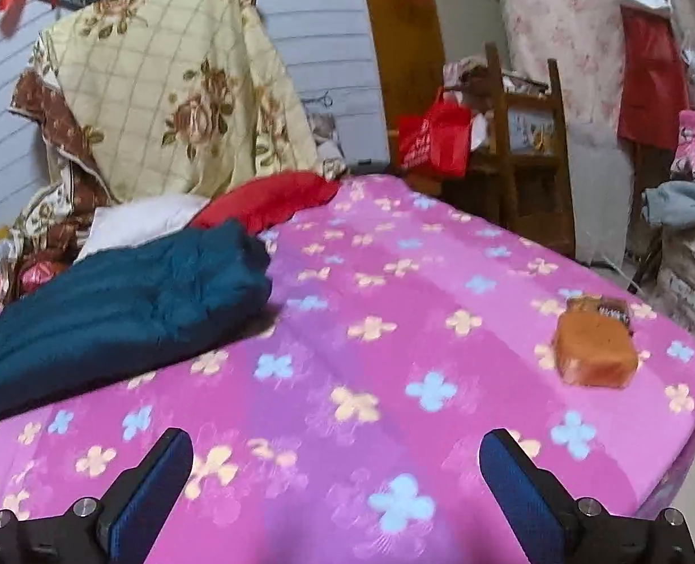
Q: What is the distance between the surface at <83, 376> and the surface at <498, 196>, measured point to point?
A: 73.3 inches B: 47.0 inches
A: B
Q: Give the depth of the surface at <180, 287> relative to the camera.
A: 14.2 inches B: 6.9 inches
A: A
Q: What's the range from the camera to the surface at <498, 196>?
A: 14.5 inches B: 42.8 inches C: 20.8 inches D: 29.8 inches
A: B
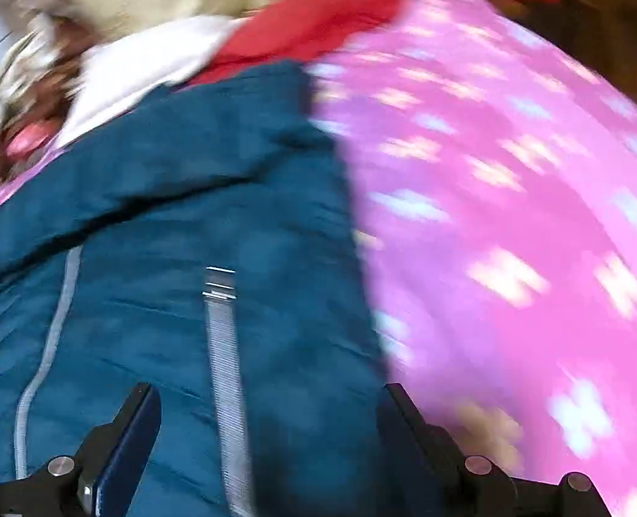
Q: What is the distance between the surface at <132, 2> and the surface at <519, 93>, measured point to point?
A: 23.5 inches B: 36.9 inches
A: B
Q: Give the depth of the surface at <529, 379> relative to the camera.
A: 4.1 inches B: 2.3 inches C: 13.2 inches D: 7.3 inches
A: D
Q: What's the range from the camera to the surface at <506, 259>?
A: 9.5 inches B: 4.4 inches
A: A
